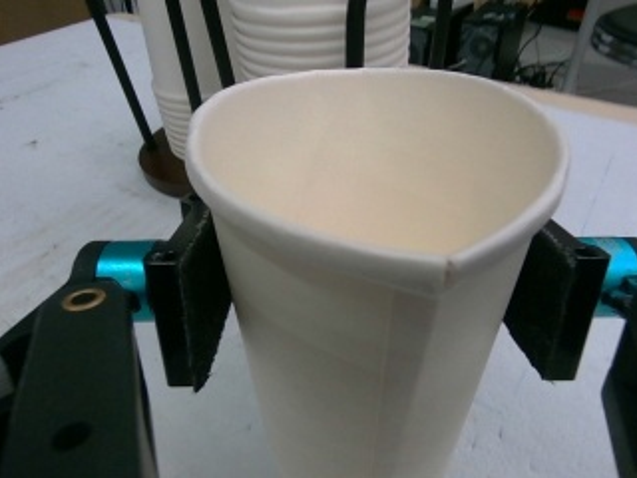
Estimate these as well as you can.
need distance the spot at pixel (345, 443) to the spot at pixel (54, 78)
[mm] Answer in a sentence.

I get 497 millimeters.

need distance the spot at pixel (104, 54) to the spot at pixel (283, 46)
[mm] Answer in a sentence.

I get 424 millimeters.

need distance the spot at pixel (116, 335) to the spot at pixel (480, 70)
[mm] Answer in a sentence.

I get 1676 millimeters.

